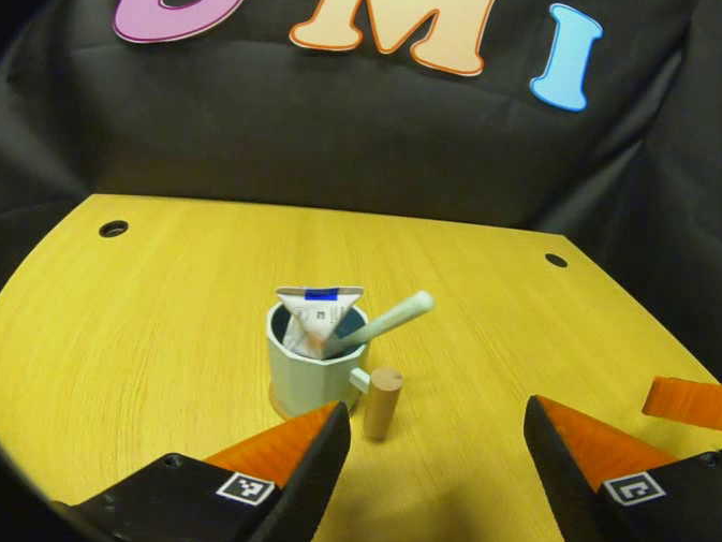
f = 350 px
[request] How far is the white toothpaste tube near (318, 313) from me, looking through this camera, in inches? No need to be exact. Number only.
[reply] 8
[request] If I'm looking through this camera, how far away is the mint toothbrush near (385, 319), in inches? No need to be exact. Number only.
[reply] 9
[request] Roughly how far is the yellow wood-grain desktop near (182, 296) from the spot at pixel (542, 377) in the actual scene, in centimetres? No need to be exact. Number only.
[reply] 44
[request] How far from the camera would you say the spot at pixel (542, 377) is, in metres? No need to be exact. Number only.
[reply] 0.35
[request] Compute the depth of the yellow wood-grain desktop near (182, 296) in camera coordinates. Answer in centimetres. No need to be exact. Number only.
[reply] 38
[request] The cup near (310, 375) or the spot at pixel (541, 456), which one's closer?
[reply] spot at pixel (541, 456)
